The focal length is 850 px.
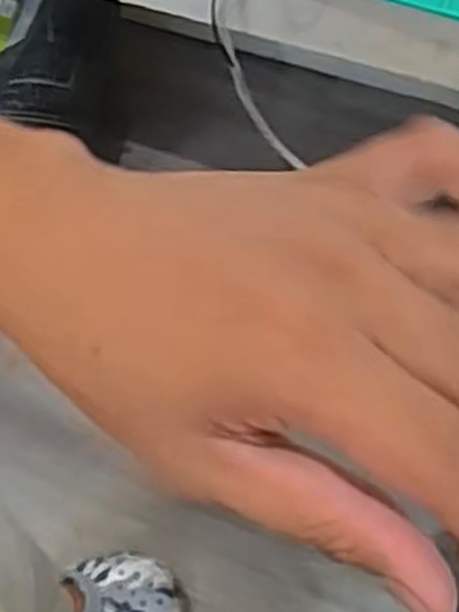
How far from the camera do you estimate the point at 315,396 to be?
18.3 cm

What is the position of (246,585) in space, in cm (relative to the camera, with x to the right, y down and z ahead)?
(2.2, 38.8, 128.0)

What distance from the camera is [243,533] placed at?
4.288 feet

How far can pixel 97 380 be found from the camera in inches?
8.22

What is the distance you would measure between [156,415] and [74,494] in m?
1.185

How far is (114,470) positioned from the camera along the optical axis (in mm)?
1354

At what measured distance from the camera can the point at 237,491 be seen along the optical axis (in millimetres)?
209

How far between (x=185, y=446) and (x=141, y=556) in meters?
1.123

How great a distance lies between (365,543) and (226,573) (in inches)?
44.40

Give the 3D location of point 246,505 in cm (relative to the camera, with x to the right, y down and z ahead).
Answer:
(0.4, 4.6, 20.9)

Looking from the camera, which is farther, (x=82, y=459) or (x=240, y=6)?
(x=82, y=459)

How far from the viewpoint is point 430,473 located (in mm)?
186

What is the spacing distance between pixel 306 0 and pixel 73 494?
869mm

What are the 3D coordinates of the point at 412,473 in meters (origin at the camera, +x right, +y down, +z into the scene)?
(0.038, 0.034, 0.187)

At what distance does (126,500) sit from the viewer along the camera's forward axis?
133.4 cm

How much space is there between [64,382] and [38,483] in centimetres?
117.9

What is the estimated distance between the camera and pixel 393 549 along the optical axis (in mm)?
207

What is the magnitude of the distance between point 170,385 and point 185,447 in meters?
0.018

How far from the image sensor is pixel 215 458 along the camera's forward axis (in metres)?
0.205
